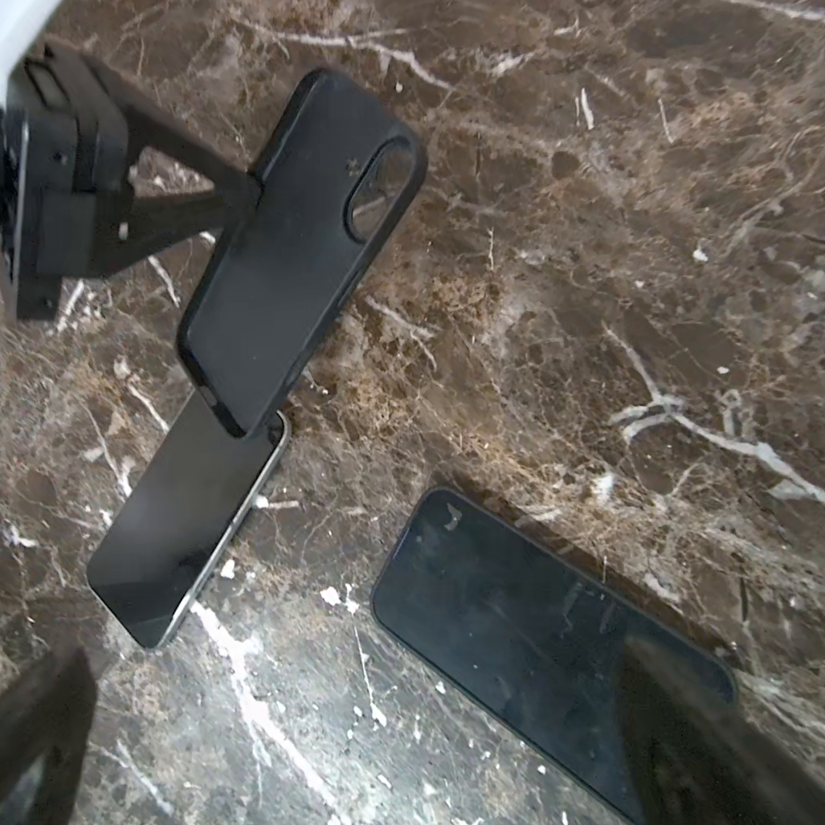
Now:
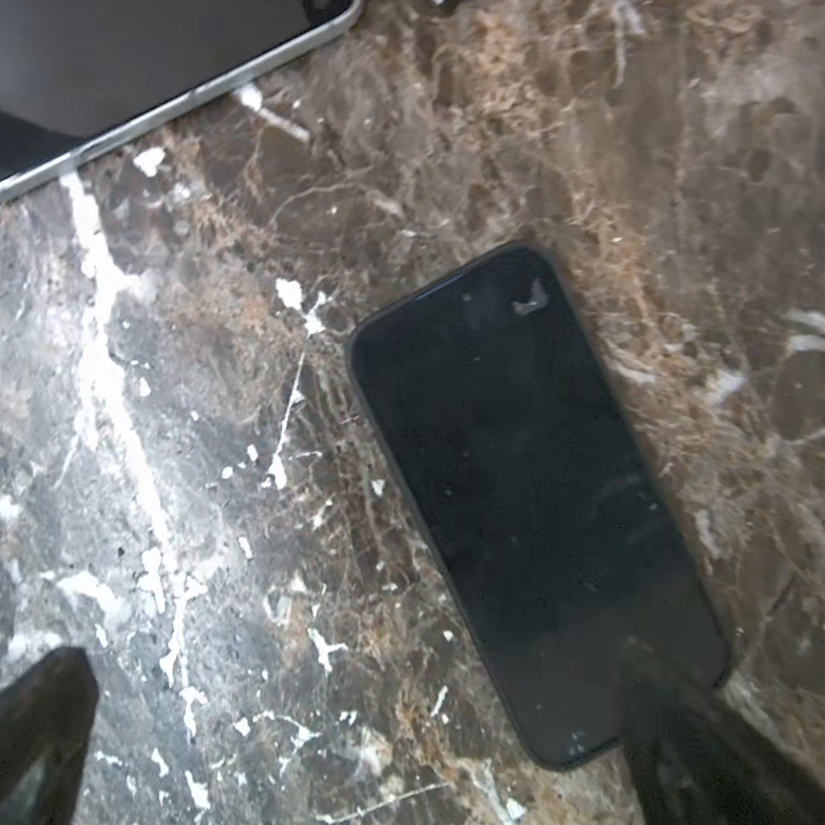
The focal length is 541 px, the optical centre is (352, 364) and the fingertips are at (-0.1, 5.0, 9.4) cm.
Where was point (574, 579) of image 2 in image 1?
[586, 677]
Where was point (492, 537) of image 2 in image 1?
[519, 679]
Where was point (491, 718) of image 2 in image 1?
[609, 820]
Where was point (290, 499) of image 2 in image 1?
[394, 729]
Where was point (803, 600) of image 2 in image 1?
[760, 594]
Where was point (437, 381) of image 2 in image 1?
[429, 599]
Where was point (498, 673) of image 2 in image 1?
[586, 779]
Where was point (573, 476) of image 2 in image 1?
[542, 607]
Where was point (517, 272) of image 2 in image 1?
[436, 507]
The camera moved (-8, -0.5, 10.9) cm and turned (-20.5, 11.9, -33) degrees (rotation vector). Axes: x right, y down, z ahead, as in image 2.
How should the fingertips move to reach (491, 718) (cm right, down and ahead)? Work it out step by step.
Same point in image 1: (609, 820)
Lens distortion: small, but non-square pixels can throw off triangulation
Depth by eye ≈ 18.0 cm
Right of the camera ≈ 4.6 cm
Down from the camera ≈ 11.0 cm
From the fingertips = (right, down, depth) − fingertips = (4.6, 11.0, 18.0) − (-0.1, 5.0, 9.4) = (4.7, 6.0, 8.6) cm
Between the fingers? no
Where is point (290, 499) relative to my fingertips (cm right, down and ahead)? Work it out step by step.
Same point in image 1: (394, 729)
Lens distortion: small, but non-square pixels can throw off triangulation
Depth by eye ≈ 18.1 cm
Right of the camera ≈ -2.1 cm
Down from the camera ≈ 4.2 cm
From the fingertips = (right, down, depth) − fingertips = (-2.1, 4.2, 18.1) − (-0.1, 5.0, 9.4) = (-2.0, -0.8, 8.7) cm
Between the fingers? no
